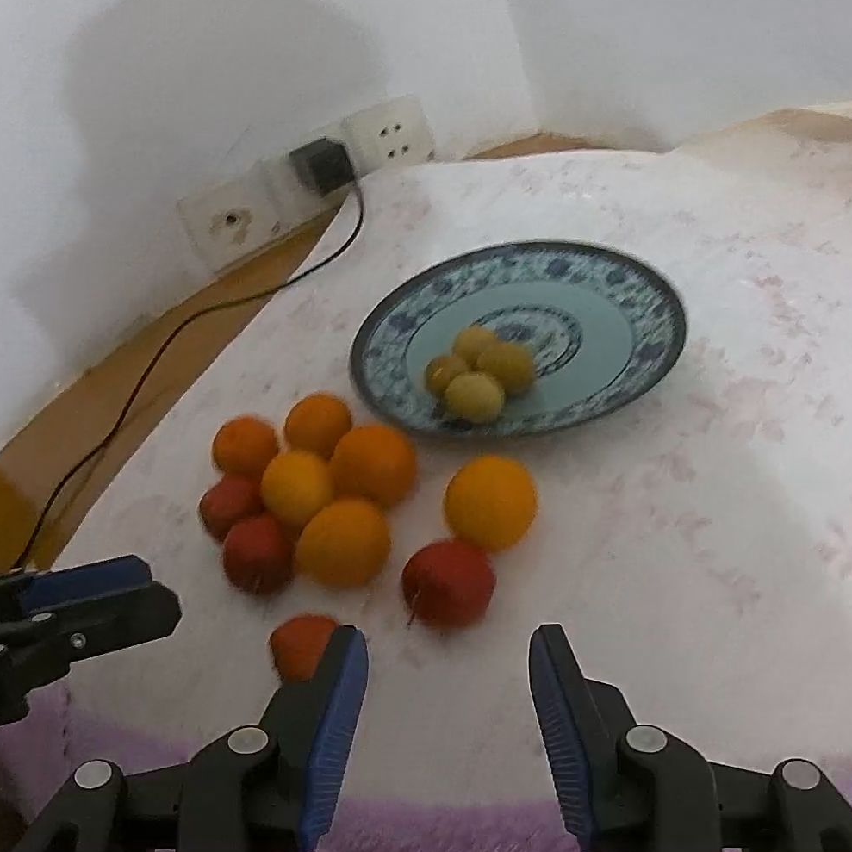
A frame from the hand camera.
Is the red apple at (447, 580)'s width under 2.6 inches?
Yep

How far off is the blue patterned plate at (600, 323) from the red apple at (447, 580)? Round it.
Approximately 7 inches

Tell me: the blue patterned plate or the red apple at (447, 580), which is nearer the camera?
The red apple

camera to the brownish round fruit at (299, 642) distance pls
Round it.
Approximately 7 inches

